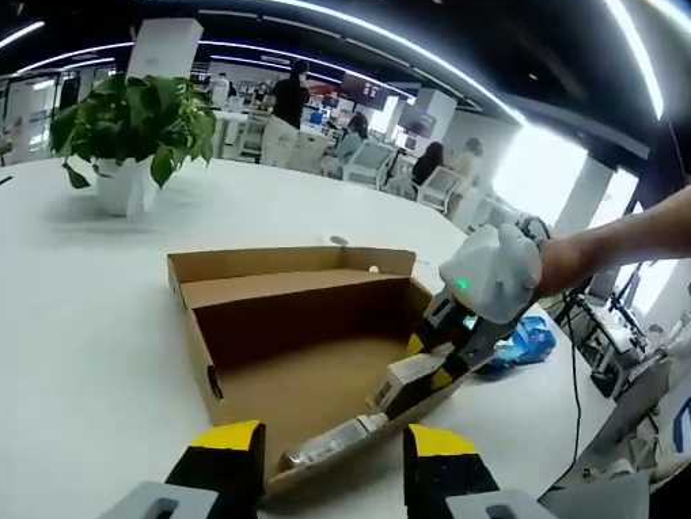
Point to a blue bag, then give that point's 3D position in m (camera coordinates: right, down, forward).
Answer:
[523, 341], at (0.336, 0.143, 0.445)

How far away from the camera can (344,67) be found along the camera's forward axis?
5128 millimetres

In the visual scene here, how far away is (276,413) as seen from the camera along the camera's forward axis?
0.24 metres

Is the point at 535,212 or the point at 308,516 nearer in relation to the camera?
the point at 308,516

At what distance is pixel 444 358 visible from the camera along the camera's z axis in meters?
0.30

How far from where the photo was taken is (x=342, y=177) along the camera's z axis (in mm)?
2688

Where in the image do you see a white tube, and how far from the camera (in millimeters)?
[327, 443], 202 millimeters

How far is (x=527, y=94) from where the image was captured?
10.377ft

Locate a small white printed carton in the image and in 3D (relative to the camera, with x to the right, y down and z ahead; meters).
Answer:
(412, 378), at (0.066, 0.113, 0.255)

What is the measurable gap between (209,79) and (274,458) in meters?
6.60

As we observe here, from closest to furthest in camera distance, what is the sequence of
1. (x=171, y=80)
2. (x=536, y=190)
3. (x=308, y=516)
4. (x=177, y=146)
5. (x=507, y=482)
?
(x=308, y=516) → (x=507, y=482) → (x=171, y=80) → (x=177, y=146) → (x=536, y=190)

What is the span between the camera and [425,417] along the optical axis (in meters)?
0.29

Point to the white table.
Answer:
(37, 334)

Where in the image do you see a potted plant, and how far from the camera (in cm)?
(132, 132), 33.7 cm

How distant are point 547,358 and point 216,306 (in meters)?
0.68

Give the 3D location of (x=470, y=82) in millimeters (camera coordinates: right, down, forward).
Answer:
(1945, -2830, 3548)

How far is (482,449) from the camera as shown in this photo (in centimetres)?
26.7

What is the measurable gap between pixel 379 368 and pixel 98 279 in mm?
412

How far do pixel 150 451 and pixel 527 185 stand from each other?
17.081 ft

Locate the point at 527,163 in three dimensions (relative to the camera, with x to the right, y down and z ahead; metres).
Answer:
(3.100, -1.732, 4.002)

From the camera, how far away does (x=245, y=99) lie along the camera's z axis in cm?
453.2

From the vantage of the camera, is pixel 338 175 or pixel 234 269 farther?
pixel 338 175

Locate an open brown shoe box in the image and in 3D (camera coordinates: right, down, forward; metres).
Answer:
(295, 328), at (-0.055, 0.074, 0.302)
